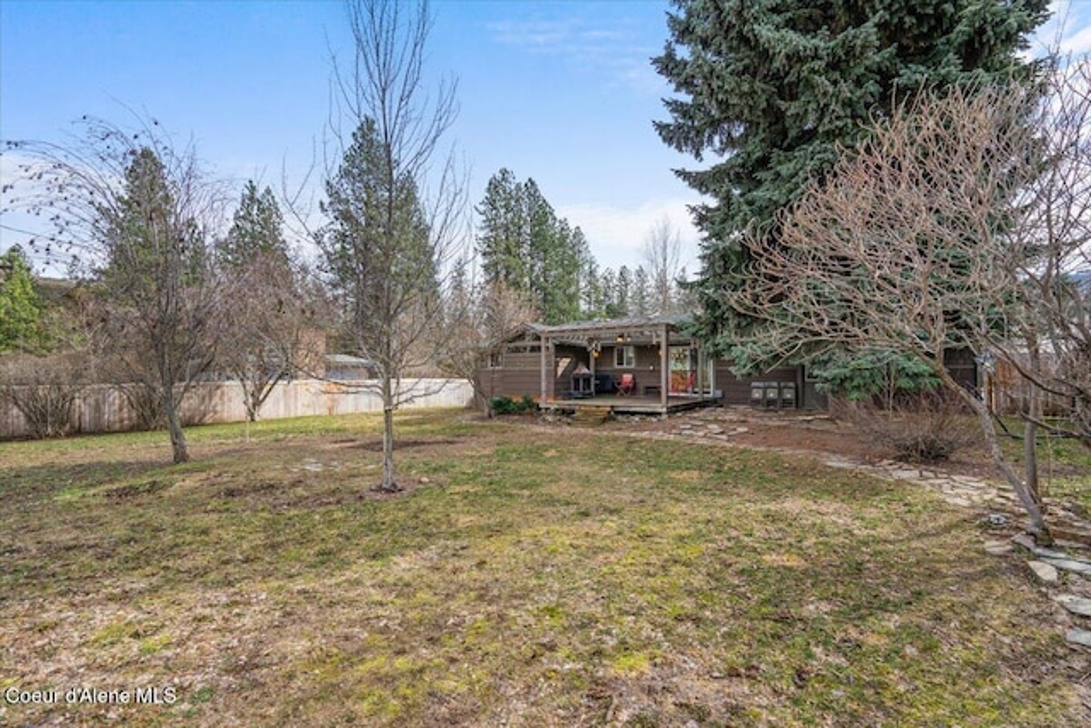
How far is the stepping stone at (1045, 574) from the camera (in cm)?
334.9
